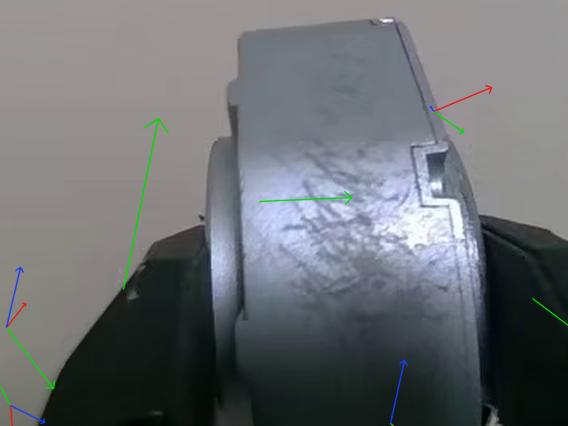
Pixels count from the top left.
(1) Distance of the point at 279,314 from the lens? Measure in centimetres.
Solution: 7.8
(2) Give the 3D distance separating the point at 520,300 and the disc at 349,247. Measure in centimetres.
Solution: 2.2
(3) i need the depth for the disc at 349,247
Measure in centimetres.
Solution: 8.1
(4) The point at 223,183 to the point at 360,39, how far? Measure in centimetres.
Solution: 3.4
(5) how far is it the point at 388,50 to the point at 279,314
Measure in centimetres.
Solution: 4.8
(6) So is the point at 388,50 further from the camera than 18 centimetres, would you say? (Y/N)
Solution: N
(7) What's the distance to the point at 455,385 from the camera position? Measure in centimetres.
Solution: 7.8
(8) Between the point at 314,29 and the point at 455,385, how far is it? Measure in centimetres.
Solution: 6.0
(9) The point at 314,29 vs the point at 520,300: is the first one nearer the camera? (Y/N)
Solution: N
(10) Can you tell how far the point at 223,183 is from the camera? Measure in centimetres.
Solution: 9.3
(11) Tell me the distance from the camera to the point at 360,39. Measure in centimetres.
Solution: 10.3
